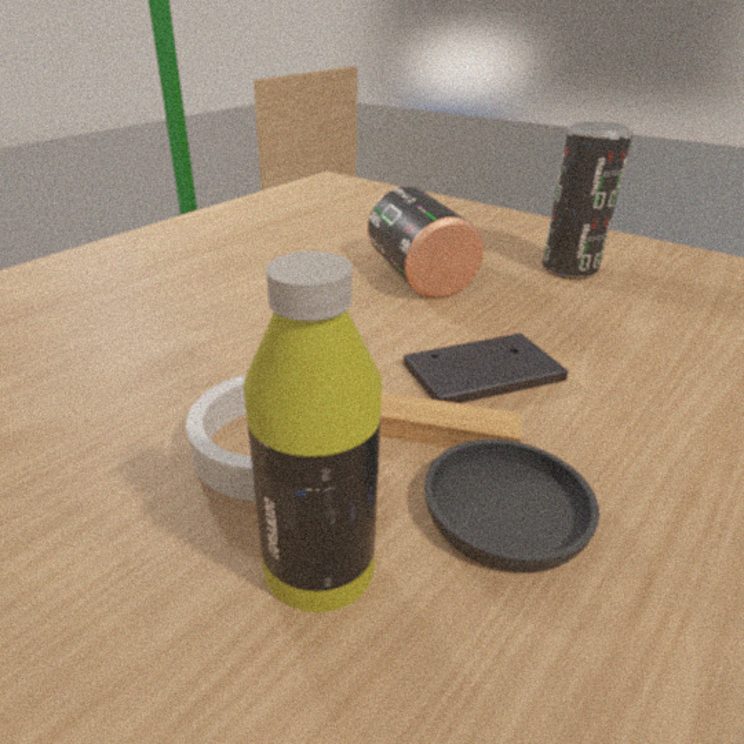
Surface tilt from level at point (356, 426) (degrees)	90
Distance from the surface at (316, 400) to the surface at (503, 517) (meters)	0.154
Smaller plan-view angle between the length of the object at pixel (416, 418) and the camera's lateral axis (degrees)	12
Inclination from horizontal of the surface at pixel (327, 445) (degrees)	90
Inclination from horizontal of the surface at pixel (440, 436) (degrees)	90
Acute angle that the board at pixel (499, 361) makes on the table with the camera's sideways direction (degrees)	22
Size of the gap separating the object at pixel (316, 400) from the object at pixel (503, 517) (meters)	0.034
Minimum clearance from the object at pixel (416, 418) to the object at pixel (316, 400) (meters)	0.078
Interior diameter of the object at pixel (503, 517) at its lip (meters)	0.080
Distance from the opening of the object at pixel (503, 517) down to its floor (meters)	0.011
